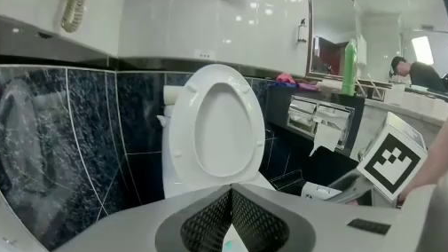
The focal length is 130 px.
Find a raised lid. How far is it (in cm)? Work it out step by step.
Location: (216, 128)
Opposite edges: (167, 133), (263, 117)
Size in pixels = √((263 − 167)² + (133 − 117)²) = 97 px
Physical size ≈ 34.3 cm
Distance = focal length × physical size ÷ size in pixels = 130 × 34.3 ÷ 97 = 46.0 cm
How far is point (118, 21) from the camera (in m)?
0.401
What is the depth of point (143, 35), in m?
0.477
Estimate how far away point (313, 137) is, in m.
0.532
